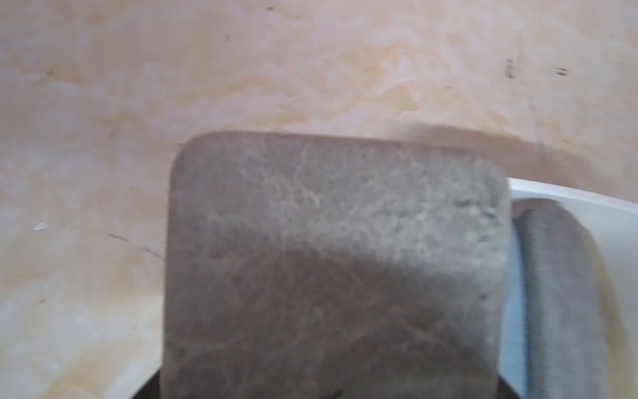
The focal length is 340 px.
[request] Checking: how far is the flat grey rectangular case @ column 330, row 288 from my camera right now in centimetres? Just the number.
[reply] 6.1
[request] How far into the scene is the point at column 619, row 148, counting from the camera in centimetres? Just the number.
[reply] 39.4
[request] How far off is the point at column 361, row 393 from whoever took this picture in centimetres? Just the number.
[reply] 6.4
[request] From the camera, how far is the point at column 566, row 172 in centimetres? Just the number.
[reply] 36.3
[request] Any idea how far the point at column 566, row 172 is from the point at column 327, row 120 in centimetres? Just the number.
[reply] 27.4
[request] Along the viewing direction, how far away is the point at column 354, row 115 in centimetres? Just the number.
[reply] 29.6
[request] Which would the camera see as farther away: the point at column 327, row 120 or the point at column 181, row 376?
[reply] point at column 327, row 120
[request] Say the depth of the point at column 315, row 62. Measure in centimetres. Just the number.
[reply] 29.1
